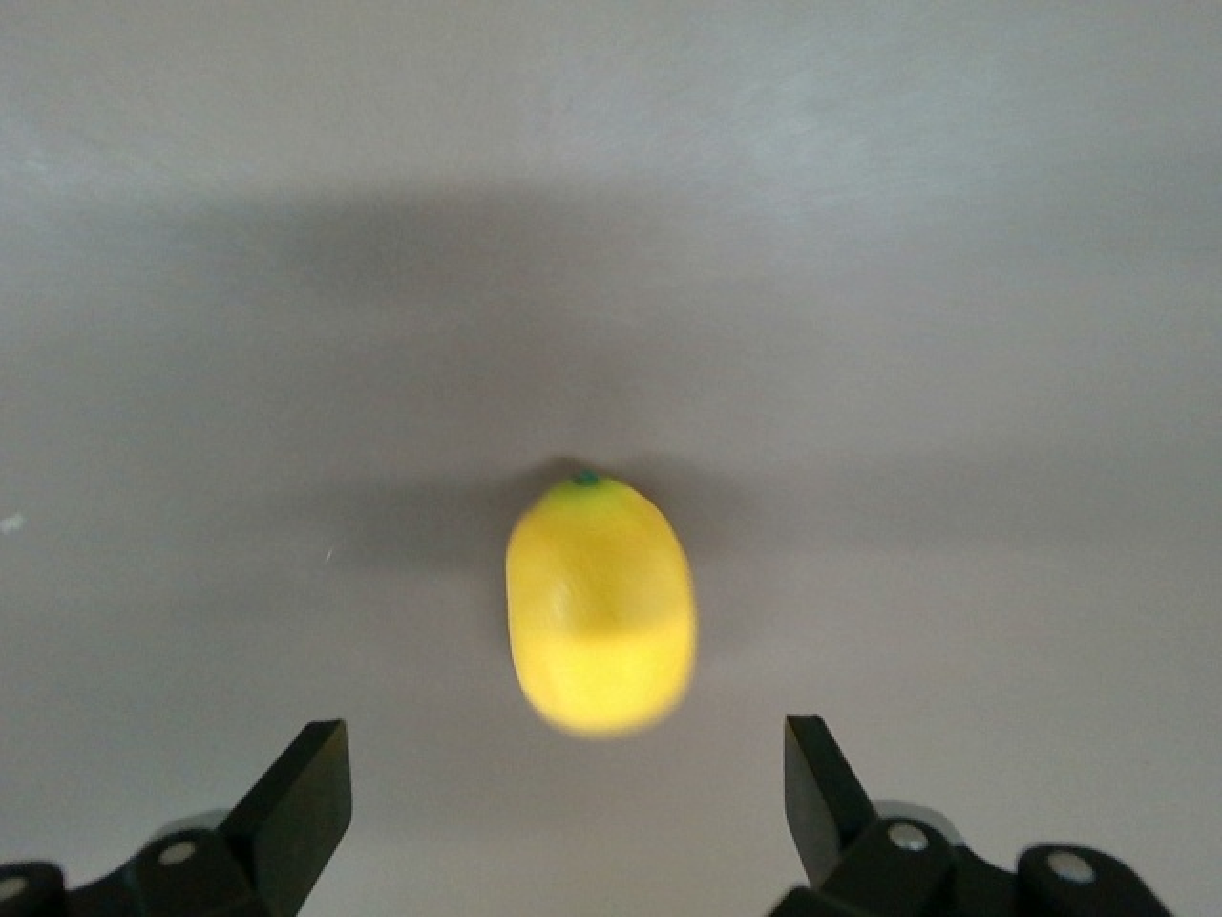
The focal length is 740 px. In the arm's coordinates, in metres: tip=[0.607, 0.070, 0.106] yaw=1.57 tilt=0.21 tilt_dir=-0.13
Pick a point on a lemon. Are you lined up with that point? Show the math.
Lemon: at (596, 564)
Spot straight below the gripper: (582, 597)
Error right in the image ≈ 0.004 m
Error up in the image ≈ 0.008 m
Image right, in the arm's axes = (cos(yaw), sin(yaw)) = (cos(1.57), sin(1.57)) = (0.001, 1.000)
Image up, in the arm's axes = (-sin(yaw), cos(yaw)) = (-1.000, 0.001)
Move = error right · image right + error up · image up = 0.004 · (0.001, 1.000) + 0.008 · (-1.000, 0.001) = (-0.008, 0.004) m
New position = tip + move = (0.607, 0.070) + (-0.008, 0.004) = (0.599, 0.074) m
Distance to move = √((-0.008)² + 0.004²) = 0.009 m
Lined up (within 0.02 m)? 0.009 < 0.02, so yes
